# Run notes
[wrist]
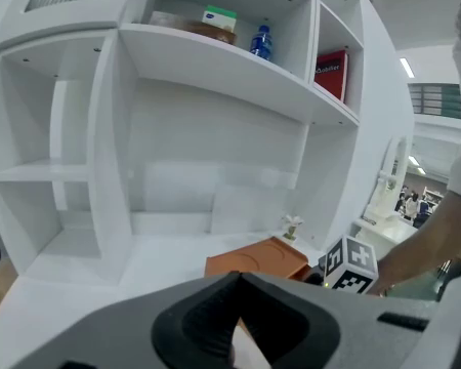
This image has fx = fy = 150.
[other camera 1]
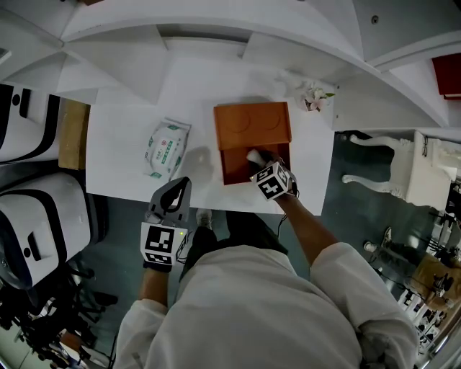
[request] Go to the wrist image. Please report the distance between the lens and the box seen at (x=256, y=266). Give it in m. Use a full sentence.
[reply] The camera sees the box seen at (x=256, y=266) at a depth of 0.34 m.
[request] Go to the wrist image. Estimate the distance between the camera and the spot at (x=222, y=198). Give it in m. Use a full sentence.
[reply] The camera is separated from the spot at (x=222, y=198) by 0.56 m.
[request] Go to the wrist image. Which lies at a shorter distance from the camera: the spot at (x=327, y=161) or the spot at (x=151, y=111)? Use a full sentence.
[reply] Of the spot at (x=151, y=111) and the spot at (x=327, y=161), the one nearer the lens is the spot at (x=151, y=111).
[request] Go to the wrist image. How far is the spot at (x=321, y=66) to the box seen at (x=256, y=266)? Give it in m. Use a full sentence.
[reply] The segment joining the spot at (x=321, y=66) and the box seen at (x=256, y=266) has a length of 0.77 m.
